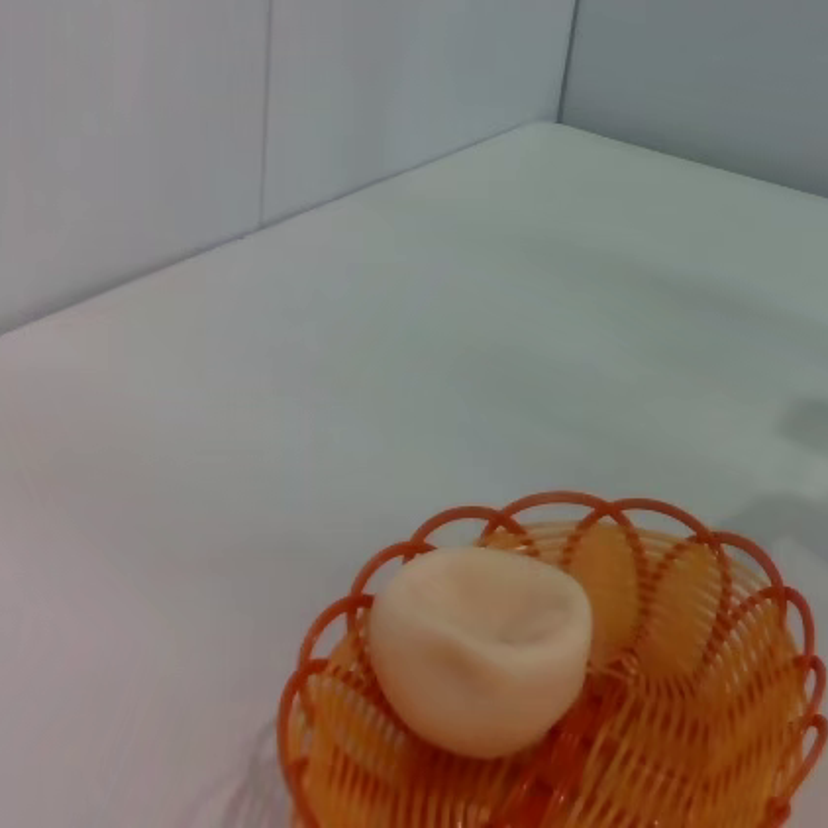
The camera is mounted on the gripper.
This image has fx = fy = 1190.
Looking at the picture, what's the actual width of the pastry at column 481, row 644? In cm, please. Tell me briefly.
Around 6.1 centimetres across.
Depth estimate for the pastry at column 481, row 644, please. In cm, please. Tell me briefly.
31.5 centimetres from the camera.
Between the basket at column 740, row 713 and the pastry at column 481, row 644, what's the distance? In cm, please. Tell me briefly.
Around 8.1 centimetres.
